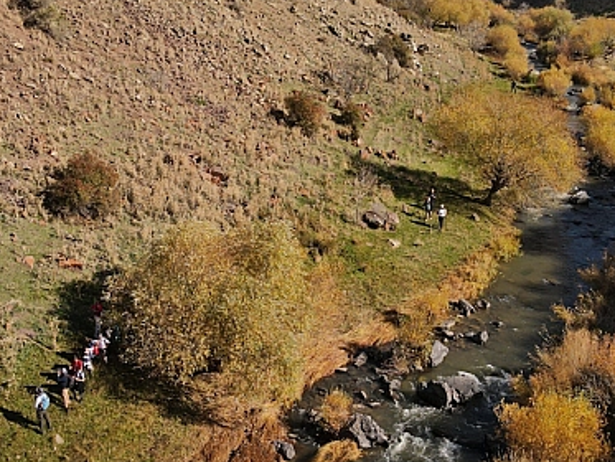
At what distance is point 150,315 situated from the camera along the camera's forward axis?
23312 millimetres

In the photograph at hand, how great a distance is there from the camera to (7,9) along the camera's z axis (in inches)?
1542

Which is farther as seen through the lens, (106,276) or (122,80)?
(122,80)

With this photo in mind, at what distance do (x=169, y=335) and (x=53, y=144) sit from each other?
1569 centimetres

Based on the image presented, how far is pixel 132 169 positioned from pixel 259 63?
19295mm

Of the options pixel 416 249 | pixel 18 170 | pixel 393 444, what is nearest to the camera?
pixel 393 444

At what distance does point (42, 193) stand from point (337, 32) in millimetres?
38832

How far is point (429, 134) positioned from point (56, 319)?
3564 centimetres

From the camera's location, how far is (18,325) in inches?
952

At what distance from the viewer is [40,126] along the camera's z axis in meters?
33.8

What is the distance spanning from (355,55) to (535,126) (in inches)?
878

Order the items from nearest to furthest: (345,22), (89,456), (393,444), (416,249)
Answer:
(89,456) < (393,444) < (416,249) < (345,22)

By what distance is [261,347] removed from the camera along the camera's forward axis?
75.6 feet

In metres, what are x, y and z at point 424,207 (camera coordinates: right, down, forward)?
(7.39, -1.53, 41.42)

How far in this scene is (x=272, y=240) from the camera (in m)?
26.1

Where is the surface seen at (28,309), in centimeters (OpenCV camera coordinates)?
(-1107, 311, 2497)

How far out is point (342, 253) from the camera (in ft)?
115

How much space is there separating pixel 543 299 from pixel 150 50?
30.0 metres

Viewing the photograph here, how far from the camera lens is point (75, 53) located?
4004cm

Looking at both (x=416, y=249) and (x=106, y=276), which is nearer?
(x=106, y=276)

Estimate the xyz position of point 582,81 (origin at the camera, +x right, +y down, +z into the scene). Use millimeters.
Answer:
(31442, -17136, 75487)

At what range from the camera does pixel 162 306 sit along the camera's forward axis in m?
23.4

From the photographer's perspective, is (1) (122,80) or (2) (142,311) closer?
(2) (142,311)
